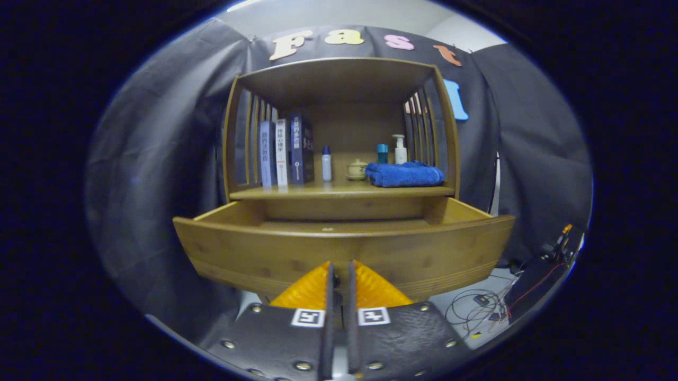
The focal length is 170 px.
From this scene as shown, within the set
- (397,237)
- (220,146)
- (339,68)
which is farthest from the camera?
(220,146)

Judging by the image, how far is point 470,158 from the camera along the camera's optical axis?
70.1 cm

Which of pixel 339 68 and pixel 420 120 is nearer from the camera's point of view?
pixel 339 68

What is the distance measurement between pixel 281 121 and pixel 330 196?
366mm

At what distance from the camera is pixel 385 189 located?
0.37 metres

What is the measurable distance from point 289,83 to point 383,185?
17.79 inches

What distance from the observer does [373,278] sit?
11.0cm

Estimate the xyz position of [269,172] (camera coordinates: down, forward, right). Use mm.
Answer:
(-91, 515, -234)

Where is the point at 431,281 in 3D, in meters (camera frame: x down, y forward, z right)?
(0.106, 0.152, 0.098)

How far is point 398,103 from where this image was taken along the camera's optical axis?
23.78 inches

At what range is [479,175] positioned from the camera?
0.72 meters

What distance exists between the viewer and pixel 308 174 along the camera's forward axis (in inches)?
23.31

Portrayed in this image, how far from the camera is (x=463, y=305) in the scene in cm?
37.2

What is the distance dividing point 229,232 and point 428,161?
0.51 m

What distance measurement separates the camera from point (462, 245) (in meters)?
0.14

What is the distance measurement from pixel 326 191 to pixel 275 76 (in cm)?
40.9

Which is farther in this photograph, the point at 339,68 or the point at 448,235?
the point at 339,68

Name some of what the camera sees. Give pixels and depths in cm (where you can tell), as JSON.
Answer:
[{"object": "cabinet", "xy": [339, 127], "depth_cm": 65.0}, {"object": "countertop", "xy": [339, 189]}, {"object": "drawer", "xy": [344, 252], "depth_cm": 14.3}]
